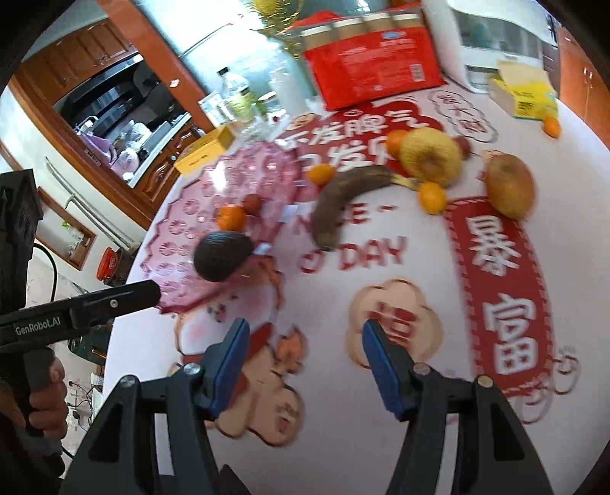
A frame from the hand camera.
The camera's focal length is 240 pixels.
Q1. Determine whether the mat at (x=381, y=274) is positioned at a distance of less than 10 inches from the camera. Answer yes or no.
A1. Yes.

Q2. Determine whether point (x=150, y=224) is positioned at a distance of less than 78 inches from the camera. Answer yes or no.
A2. Yes.

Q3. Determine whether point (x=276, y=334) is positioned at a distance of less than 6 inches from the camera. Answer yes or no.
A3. No.

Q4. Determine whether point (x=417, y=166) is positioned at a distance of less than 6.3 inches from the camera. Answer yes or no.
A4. No.

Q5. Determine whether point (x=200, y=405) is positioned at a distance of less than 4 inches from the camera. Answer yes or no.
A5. Yes.

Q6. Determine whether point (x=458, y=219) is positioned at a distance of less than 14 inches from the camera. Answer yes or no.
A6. Yes.

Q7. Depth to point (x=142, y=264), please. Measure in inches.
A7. 11.4 inches.

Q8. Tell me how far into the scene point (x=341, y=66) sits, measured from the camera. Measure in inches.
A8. 13.0 inches.

